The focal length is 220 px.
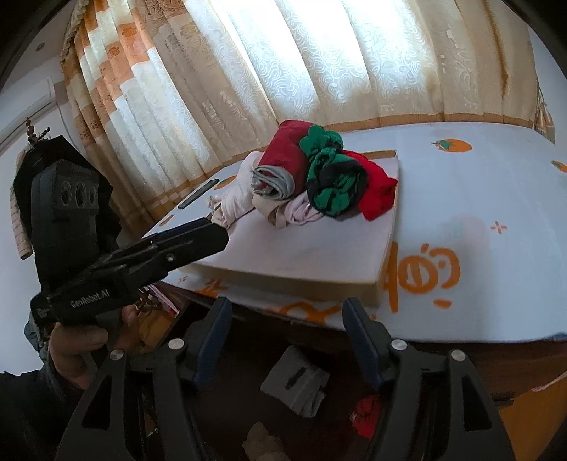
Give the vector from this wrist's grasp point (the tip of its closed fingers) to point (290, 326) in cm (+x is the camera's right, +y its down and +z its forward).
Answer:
(0.3, 3.5, 5.0)

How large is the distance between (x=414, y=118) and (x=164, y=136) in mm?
967

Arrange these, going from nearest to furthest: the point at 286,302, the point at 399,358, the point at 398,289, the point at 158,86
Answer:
the point at 399,358
the point at 398,289
the point at 286,302
the point at 158,86

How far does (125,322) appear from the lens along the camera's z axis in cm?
13.9

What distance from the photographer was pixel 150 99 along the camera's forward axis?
2.154 feet

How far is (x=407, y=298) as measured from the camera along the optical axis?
14.3cm

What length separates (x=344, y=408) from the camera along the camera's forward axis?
0.202 meters

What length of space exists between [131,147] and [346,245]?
1.356 metres

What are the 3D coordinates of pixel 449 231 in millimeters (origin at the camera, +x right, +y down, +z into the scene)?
(160, -12, 168)

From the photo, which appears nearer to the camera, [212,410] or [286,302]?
[286,302]

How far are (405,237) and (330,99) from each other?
50.4 centimetres

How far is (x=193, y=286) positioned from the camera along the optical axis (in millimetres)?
269

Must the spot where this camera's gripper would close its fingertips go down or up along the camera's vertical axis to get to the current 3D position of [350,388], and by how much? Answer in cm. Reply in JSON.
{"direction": "down", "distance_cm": 14.4}

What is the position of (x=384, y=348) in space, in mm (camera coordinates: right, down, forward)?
(41, 43, 75)

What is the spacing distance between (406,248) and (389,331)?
86 mm

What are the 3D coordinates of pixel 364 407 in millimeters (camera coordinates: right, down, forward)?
(91, 190, 187)

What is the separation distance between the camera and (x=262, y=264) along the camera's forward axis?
0.252 meters

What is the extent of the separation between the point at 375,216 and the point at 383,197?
0.024m

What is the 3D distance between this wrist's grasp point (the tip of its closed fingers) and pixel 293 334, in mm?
63

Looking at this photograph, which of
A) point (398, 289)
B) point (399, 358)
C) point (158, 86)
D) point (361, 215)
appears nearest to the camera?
point (399, 358)

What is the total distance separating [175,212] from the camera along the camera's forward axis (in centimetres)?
63.9

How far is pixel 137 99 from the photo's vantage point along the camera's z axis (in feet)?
2.197

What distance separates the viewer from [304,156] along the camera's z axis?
260mm

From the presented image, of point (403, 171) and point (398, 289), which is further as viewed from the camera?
point (403, 171)

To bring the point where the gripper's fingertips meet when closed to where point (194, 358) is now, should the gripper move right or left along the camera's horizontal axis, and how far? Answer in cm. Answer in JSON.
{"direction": "left", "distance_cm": 3.5}

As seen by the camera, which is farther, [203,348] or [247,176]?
[247,176]

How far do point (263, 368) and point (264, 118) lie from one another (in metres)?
0.694
